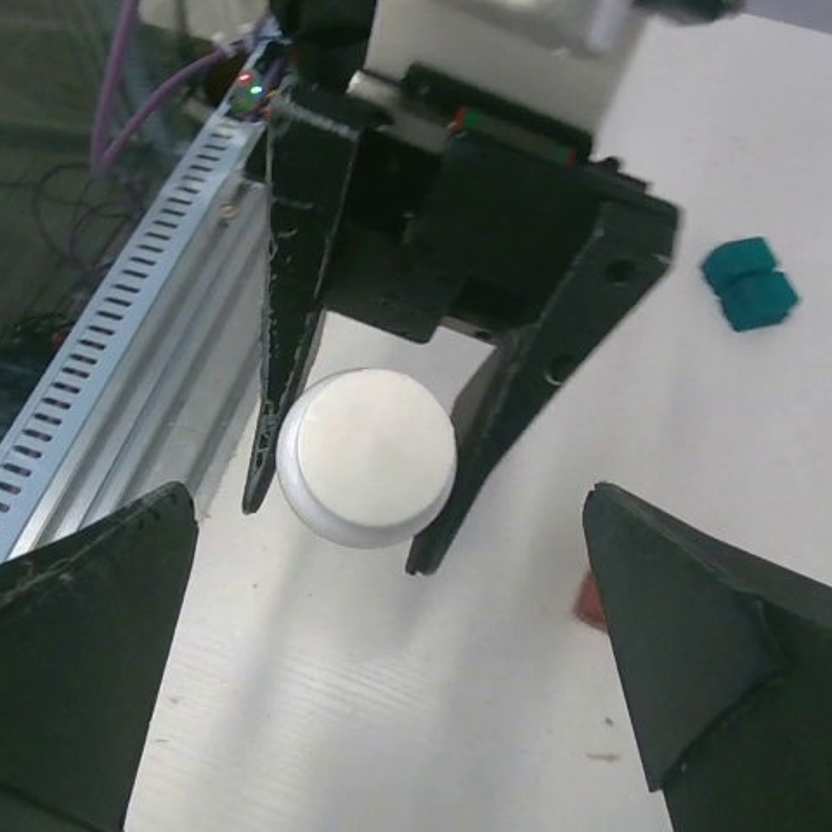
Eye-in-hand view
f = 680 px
The real width of the small white round cap is roughly 43 mm.
Seen from the camera, the small white round cap lies at a depth of 163 mm.
